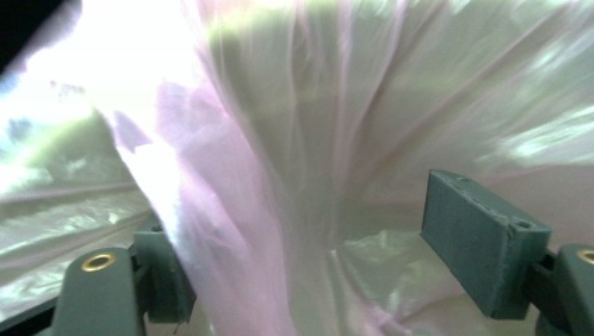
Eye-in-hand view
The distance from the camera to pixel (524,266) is 7.0 cm.
